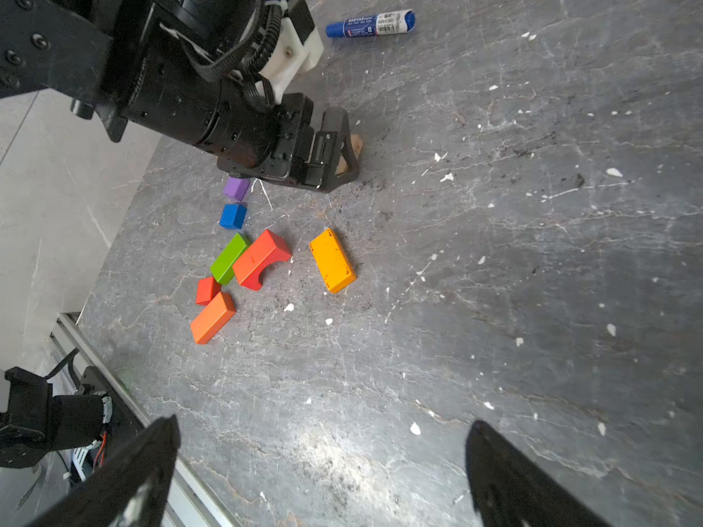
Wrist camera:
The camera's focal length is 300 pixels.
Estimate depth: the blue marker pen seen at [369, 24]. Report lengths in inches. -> 14.4 in
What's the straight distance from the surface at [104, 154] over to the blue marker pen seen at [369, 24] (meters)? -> 0.584 m
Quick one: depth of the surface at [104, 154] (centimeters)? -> 57.2 cm
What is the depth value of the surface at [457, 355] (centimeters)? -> 23.6 cm
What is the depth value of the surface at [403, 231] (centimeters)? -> 28.5 cm
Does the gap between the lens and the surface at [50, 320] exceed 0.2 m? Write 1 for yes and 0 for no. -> 1
